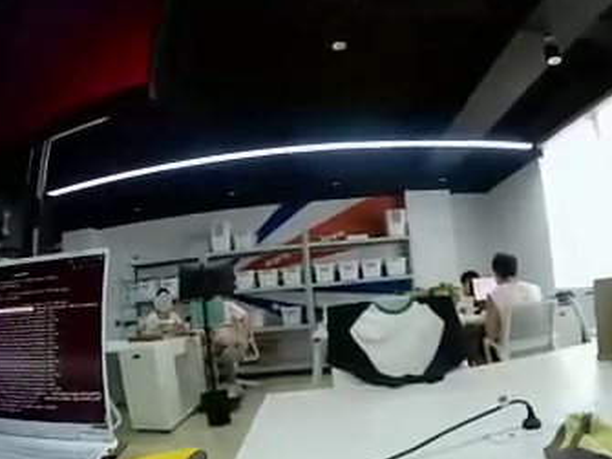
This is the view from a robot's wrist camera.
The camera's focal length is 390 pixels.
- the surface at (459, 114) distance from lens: 12 ft
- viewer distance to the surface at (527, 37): 7 ft
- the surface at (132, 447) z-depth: 8 ft
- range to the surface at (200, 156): 14 ft
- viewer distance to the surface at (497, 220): 17 ft
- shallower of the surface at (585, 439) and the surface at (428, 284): The surface at (585, 439)
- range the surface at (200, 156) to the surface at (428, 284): 11 ft
